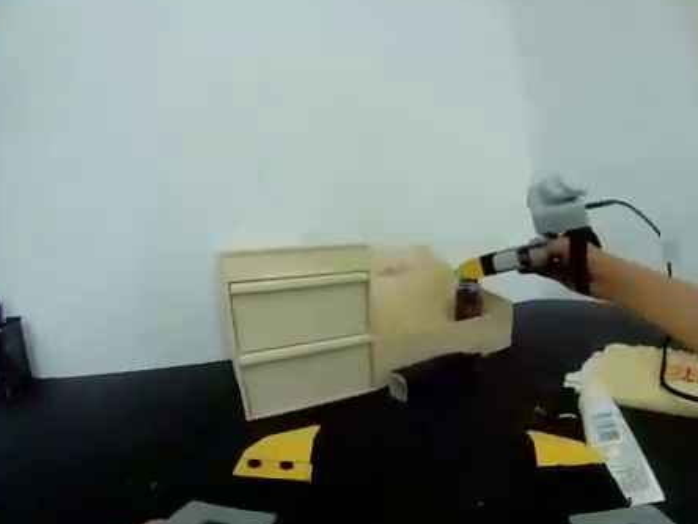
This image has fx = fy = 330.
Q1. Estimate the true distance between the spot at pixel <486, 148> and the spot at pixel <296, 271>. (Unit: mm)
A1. about 575 millimetres

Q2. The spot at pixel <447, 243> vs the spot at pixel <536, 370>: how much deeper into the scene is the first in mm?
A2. about 318 millimetres

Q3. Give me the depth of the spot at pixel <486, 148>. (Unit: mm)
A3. about 666 millimetres

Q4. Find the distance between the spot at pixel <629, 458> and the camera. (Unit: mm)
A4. about 116 millimetres

